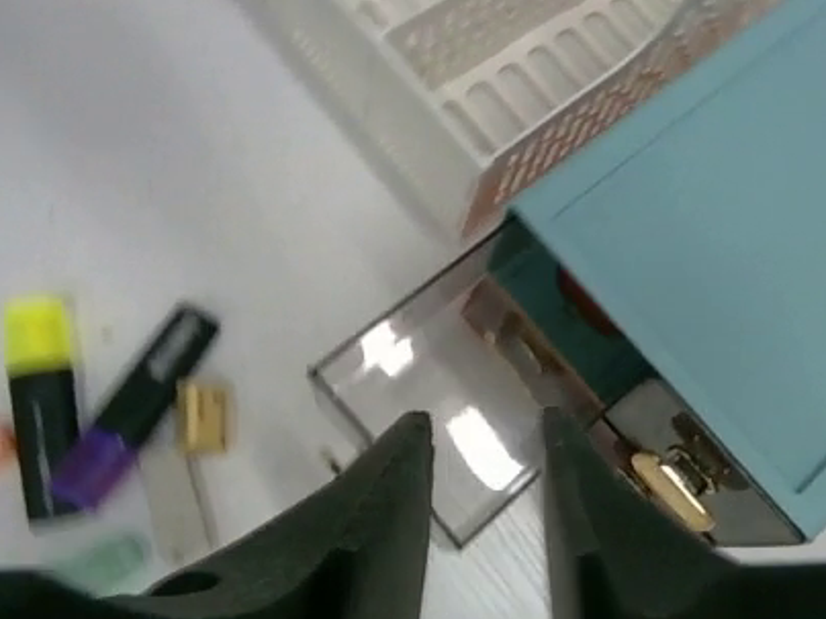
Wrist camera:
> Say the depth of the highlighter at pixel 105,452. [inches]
14 in
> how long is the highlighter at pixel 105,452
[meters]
0.10 m
